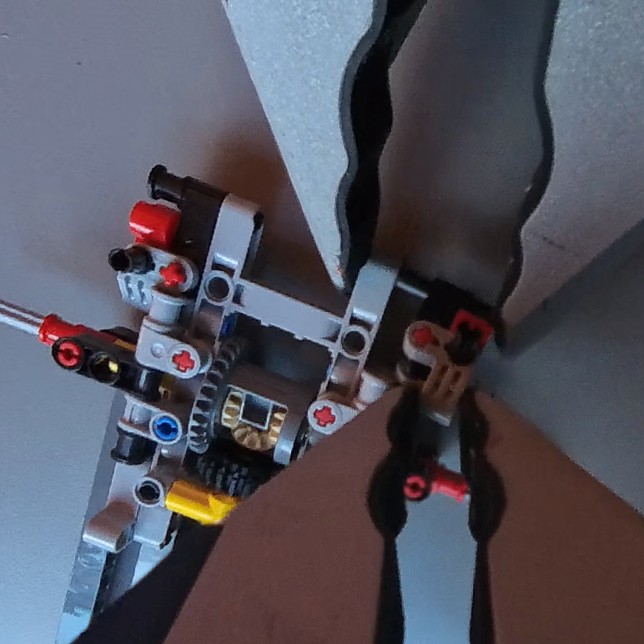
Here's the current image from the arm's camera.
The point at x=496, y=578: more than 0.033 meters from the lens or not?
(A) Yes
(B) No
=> A
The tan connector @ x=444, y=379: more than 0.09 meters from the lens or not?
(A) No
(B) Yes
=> B
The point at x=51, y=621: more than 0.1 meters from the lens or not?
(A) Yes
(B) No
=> A
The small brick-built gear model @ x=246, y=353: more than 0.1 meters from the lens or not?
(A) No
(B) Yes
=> B
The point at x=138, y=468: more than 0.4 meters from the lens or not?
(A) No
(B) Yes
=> A
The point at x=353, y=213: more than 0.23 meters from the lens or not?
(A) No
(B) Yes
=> A
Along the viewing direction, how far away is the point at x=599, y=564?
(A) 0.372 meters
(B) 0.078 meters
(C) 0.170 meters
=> B
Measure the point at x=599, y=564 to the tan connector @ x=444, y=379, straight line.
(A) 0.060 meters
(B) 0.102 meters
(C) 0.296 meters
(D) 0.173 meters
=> A
